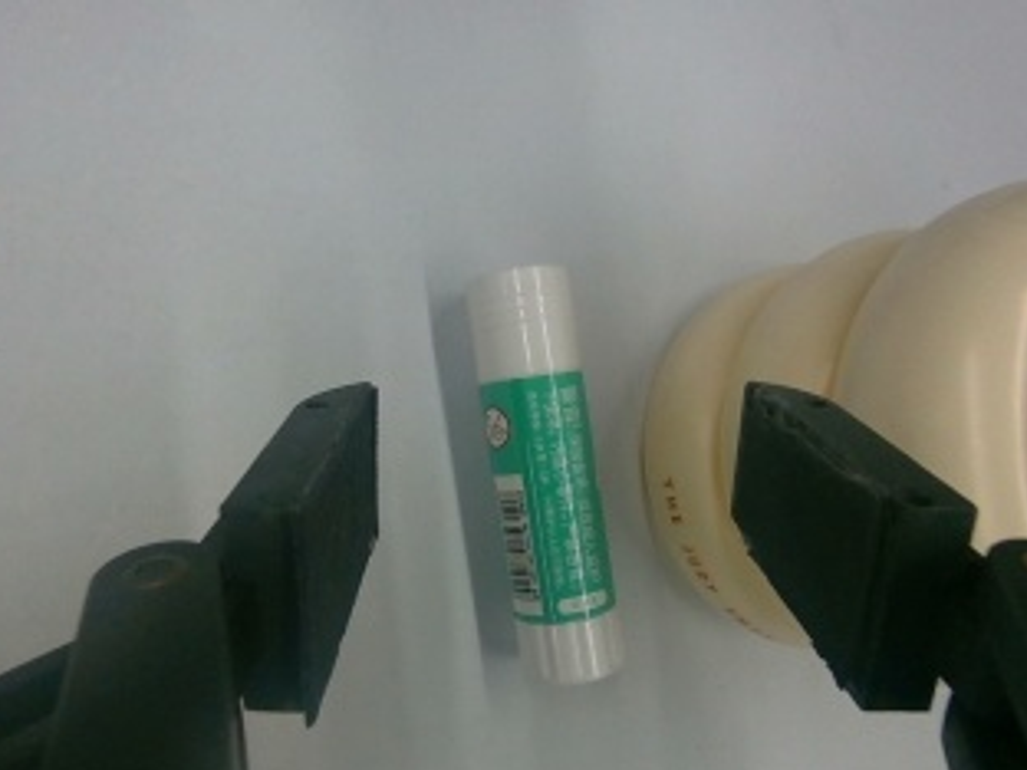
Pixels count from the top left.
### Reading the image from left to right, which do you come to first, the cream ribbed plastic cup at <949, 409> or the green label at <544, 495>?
the green label

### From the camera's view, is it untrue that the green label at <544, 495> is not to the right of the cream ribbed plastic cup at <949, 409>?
no

